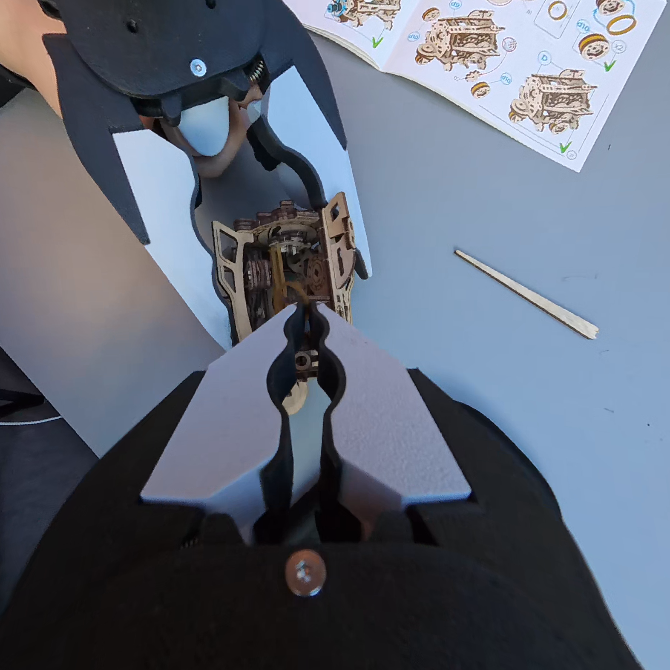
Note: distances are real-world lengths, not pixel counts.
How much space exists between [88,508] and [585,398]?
0.886 feet

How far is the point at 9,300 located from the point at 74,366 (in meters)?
0.063

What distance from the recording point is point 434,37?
24.1 centimetres

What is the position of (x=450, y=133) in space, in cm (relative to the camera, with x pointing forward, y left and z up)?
(24.1, -7.7, 13.8)

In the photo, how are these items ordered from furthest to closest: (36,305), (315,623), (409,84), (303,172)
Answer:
(409,84) > (36,305) > (303,172) > (315,623)

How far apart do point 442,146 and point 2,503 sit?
372 mm

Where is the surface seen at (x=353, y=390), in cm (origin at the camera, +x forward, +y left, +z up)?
(8.9, -0.4, -1.4)

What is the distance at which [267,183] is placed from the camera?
23.0 centimetres

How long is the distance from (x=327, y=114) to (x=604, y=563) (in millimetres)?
306

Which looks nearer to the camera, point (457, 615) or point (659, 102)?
point (457, 615)

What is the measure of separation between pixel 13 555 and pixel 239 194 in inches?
10.64

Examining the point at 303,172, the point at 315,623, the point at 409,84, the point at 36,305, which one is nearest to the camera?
the point at 315,623

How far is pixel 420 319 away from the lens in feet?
0.758

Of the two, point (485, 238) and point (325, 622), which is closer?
point (325, 622)

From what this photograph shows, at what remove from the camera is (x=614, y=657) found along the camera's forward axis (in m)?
0.048

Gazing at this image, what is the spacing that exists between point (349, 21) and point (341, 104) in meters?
0.056

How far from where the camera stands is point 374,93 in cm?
23.9

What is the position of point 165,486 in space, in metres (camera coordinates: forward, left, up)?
(0.064, 0.033, -0.029)

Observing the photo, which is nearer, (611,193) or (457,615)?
(457,615)

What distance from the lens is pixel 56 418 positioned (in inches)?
9.68

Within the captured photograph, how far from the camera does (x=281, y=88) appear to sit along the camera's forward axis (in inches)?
5.70

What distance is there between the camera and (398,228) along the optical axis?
234mm

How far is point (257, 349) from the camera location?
102 mm
